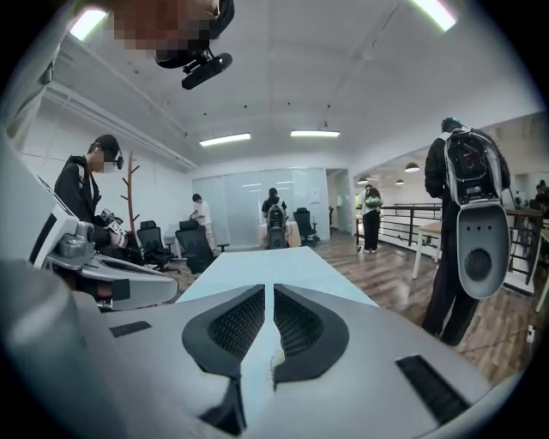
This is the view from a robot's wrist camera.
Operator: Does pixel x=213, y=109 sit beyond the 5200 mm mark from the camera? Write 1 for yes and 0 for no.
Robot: 0
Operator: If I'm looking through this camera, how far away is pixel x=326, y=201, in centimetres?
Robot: About 356.9 cm from the camera.
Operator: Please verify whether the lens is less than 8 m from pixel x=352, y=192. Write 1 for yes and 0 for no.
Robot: 1
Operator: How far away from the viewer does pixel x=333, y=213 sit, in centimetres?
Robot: Maybe 458.8 cm.
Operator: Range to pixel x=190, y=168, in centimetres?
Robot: Somewhere near 318.7 cm.
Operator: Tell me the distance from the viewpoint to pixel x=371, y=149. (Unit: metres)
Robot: Its depth is about 2.583 m.
